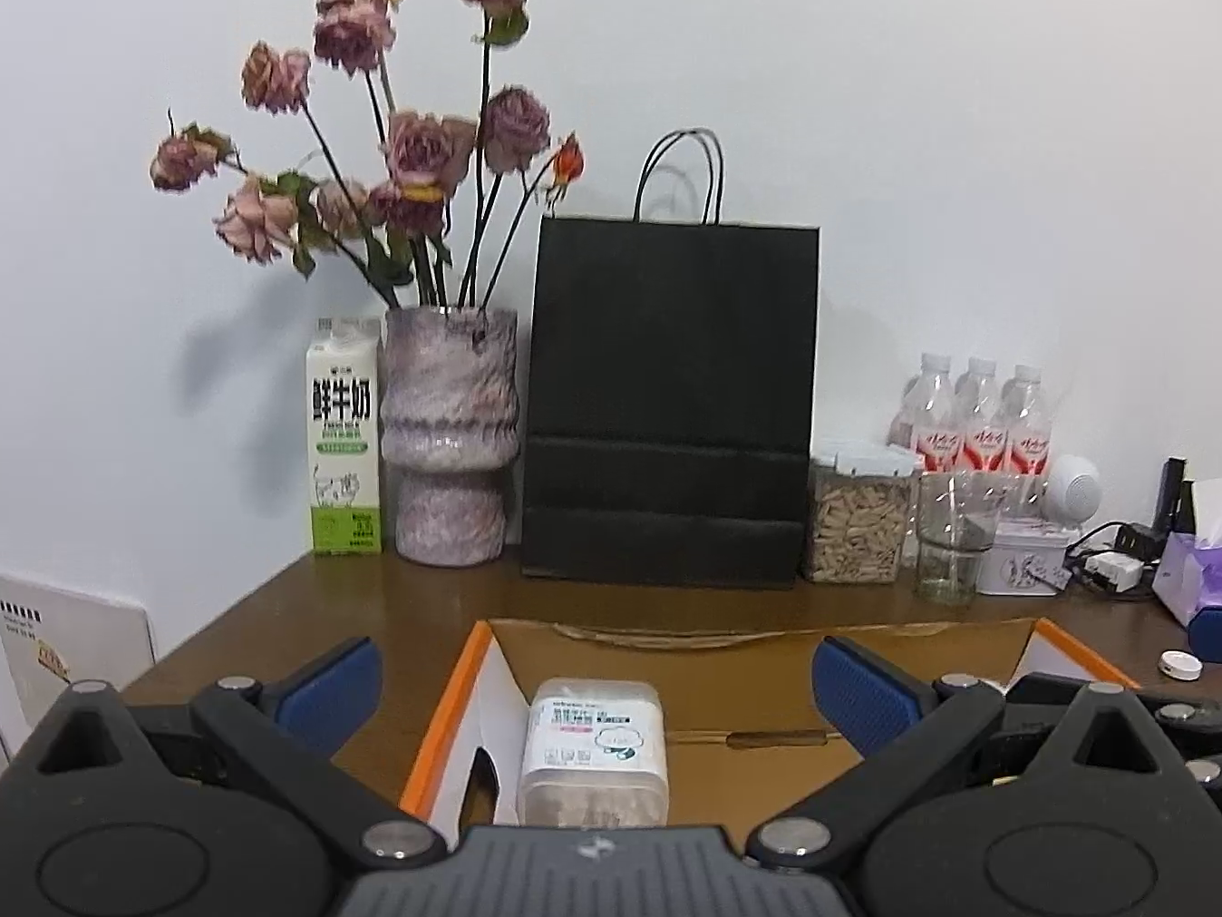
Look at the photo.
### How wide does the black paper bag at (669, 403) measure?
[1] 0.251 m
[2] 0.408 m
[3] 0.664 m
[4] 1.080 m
1

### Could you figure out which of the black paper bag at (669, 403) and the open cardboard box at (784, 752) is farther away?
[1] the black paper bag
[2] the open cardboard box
1

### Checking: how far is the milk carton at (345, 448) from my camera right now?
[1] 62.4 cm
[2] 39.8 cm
1

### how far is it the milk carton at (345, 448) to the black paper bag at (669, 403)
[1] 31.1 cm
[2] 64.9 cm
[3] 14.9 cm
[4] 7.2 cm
1

